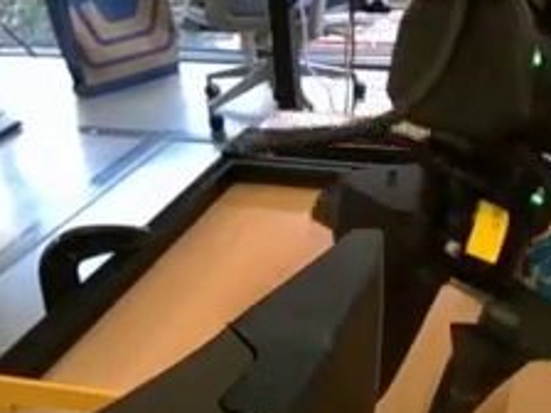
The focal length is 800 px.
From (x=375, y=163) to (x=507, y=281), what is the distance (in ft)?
1.296

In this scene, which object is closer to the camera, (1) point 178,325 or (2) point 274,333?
(2) point 274,333

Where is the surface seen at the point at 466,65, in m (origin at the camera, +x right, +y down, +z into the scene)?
(0.076, -0.056, 0.309)

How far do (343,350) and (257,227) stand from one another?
605mm

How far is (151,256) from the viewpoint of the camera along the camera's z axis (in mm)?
645

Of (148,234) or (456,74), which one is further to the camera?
(148,234)

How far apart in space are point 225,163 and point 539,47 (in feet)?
1.590

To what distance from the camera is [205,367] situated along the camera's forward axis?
7.0cm

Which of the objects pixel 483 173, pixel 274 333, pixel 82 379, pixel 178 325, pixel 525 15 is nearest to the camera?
pixel 274 333

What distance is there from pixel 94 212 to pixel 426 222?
7.953 feet

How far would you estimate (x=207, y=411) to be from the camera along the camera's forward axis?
63 mm

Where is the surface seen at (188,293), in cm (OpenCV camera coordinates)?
(-6.0, 6.2, 60.8)

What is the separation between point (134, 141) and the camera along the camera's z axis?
3145 mm

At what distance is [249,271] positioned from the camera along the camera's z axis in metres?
0.625

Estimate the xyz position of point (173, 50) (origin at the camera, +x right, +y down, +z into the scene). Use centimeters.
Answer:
(-44.4, -70.5, 365.6)

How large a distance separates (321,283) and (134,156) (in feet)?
9.823

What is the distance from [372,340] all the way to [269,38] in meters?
2.347

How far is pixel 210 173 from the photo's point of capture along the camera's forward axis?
2.442 ft

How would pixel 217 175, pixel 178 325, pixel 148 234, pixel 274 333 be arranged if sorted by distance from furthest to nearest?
pixel 217 175 → pixel 148 234 → pixel 178 325 → pixel 274 333

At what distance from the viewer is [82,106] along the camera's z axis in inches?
137.78

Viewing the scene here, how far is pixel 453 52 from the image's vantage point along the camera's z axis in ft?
1.019

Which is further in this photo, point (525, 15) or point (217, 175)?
point (217, 175)

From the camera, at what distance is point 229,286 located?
60.8 centimetres
